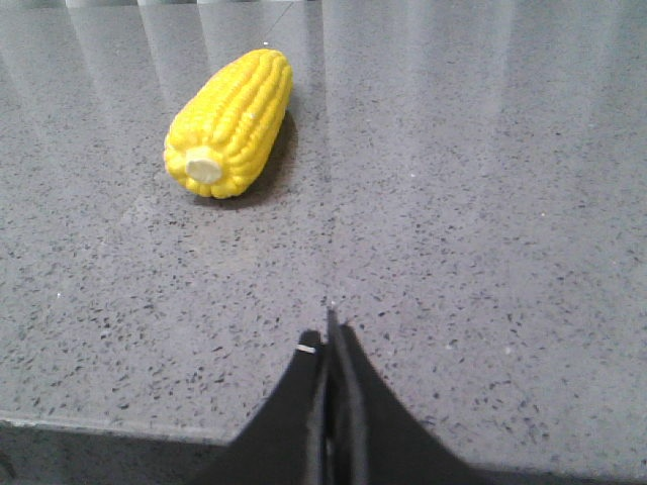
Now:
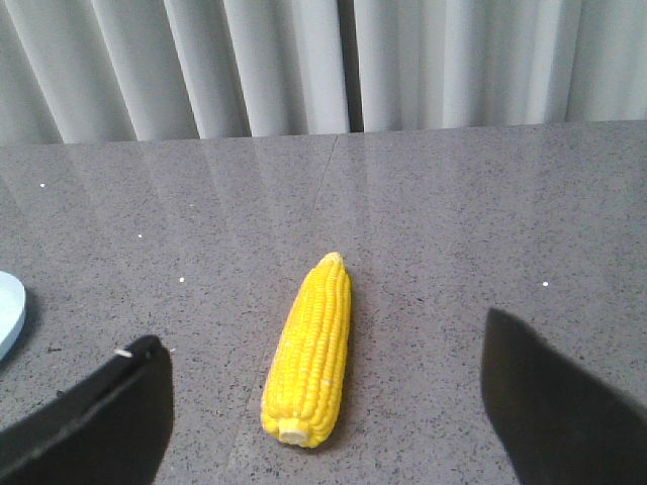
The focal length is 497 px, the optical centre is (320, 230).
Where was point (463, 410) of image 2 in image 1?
[418, 173]
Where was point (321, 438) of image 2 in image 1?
[241, 178]
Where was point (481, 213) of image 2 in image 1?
[447, 45]
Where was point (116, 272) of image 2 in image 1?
[16, 88]
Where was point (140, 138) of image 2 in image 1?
[69, 4]
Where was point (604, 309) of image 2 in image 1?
[582, 102]
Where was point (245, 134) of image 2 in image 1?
[189, 2]
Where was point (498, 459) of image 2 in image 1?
[458, 206]
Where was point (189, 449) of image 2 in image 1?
[73, 210]
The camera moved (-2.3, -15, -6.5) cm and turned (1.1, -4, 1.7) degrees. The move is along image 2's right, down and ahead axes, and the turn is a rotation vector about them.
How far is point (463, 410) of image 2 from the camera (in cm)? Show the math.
Same point in image 1: (418, 173)
Lens distortion: small
With the camera's turn undone = (418, 173) rotated by (-1.1, 4, -1.7) degrees = (453, 178)
Disparity in y = 178 - 410 = -232 px
Pixels from centre = 178 - 230 = -52 px
Depth = (focal length * move down - pixels from centre * move ahead) / disparity = (497 * (-15) - (-52) * (-6.5)) / (-232) = (-7455 - 338) / (-232) = -7793 / (-232) = 33.6 cm
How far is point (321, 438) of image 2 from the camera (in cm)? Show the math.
Same point in image 1: (241, 178)
Lens distortion: small
With the camera's turn undone = (241, 178) rotated by (-1.1, 4, -1.7) degrees = (275, 190)
Disparity in y = 190 - 438 = -248 px
Pixels from centre = 190 - 230 = -40 px
Depth = (focal length * move down - pixels from centre * move ahead) / disparity = (497 * (-15) - (-40) * (-6.5)) / (-248) = (-7455 - 260) / (-248) = -7715 / (-248) = 31.1 cm
